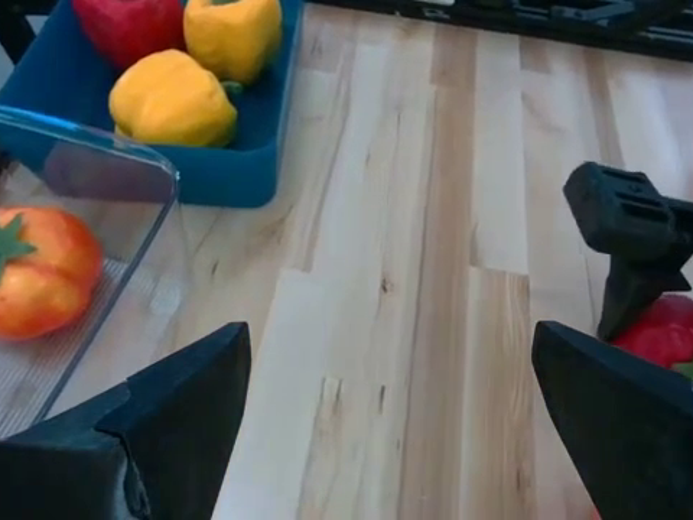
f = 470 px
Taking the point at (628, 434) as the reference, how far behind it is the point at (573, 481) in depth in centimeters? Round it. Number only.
19
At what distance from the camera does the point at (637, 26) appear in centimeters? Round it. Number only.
47
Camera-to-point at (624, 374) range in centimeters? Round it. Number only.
8
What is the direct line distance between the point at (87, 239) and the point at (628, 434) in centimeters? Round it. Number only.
29
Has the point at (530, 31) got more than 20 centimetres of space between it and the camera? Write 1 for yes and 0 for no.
1
